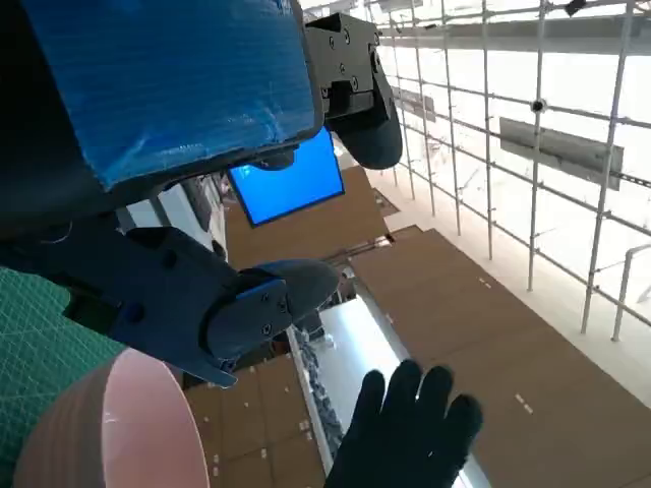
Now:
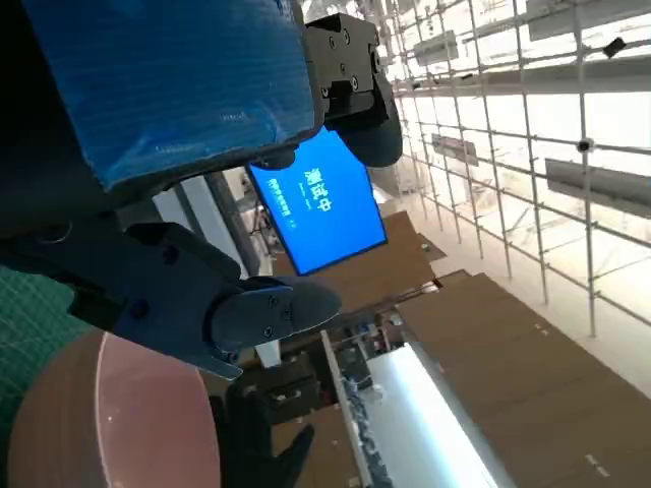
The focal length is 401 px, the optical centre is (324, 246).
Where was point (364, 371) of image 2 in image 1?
[316, 322]
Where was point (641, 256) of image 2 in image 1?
[579, 216]
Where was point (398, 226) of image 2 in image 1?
[354, 179]
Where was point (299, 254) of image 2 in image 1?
[253, 204]
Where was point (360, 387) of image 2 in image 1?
[312, 337]
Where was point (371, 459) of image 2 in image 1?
[321, 404]
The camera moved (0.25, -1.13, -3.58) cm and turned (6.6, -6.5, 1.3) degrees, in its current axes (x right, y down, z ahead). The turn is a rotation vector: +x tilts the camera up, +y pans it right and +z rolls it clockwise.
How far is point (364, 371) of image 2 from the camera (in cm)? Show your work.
Match in image 1: (316, 322)
Lens distortion: small
Without the rotation = (316, 322) rotated by (-6.6, 6.5, -1.3) degrees = (364, 371)
Shift in x = 364 - 364 = 0 px, too small to triangulate
Depth ~ 318.8 cm
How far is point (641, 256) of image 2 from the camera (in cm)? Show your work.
Match in image 1: (579, 216)
Lens distortion: small
Without the rotation = (579, 216) rotated by (-6.6, 6.5, -1.3) degrees = (647, 255)
Shift in x = 647 - 641 = 6 px, too small to triangulate
Depth ~ 271.1 cm
